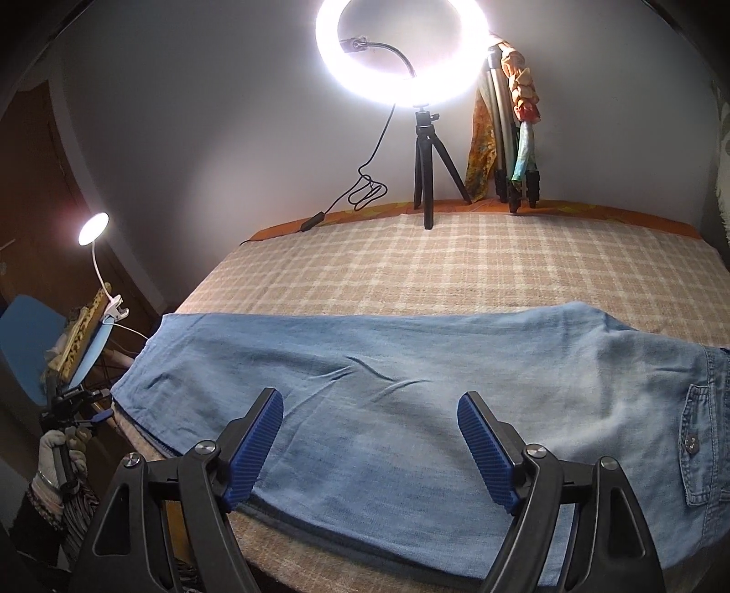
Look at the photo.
Report the point-to-point distance between the surface at (306, 531) and the surface at (296, 521). Use centimeters. Return JSON. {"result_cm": 1.1}
Is the camera more than 70 centimeters away from the surface at (295, 297)? Return JSON. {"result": false}
dist the surface at (178, 283) to the surface at (295, 297)? Use centimeters. Return JSON. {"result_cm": 116.5}
Judge whether the surface at (178, 283) lies more than 300 centimeters away from the camera. Return JSON. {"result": false}
